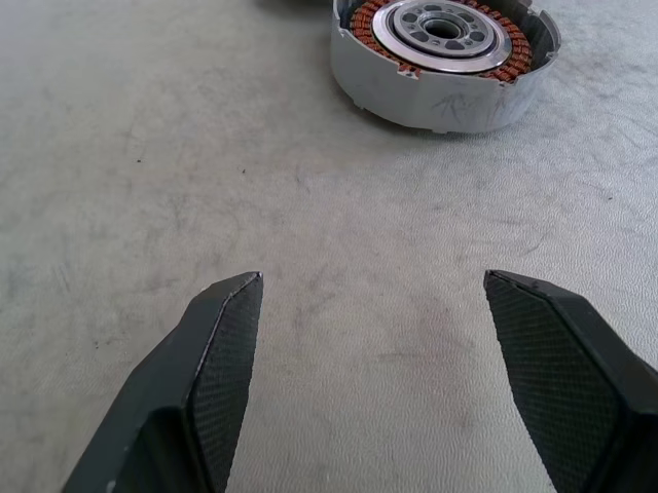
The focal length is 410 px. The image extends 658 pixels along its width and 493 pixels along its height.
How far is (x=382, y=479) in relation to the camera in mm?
87

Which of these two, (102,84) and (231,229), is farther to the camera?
(102,84)

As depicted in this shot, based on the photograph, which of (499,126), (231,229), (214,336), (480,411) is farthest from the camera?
(499,126)

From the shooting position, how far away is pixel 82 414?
9.0cm

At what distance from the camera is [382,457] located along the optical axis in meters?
0.089

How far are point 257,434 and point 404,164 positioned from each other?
0.101 m

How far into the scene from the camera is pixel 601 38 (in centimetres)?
21.2

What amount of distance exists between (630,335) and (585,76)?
0.135 meters

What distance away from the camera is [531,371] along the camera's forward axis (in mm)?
80

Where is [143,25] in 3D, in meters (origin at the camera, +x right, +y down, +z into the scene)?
(-0.086, -0.104, 0.184)

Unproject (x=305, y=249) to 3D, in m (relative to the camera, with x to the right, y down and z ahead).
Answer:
(-0.007, 0.000, 0.121)

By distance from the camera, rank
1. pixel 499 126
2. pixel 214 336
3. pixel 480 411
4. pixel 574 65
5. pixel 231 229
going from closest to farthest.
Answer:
pixel 214 336, pixel 480 411, pixel 231 229, pixel 499 126, pixel 574 65

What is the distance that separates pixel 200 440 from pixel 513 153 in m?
0.146

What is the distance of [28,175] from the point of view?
0.130 m

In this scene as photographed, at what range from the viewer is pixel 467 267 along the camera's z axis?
4.82 inches

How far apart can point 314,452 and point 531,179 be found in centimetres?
12.0

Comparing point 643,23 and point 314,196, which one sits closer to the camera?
point 314,196

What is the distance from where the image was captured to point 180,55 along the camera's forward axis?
17.3 centimetres

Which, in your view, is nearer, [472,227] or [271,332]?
[271,332]

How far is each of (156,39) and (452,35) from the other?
0.130 m

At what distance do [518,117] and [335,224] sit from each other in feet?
0.324

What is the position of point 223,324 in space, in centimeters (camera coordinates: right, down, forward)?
(-2.0, 1.4, 7.6)

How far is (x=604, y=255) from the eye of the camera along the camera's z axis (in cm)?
13.0
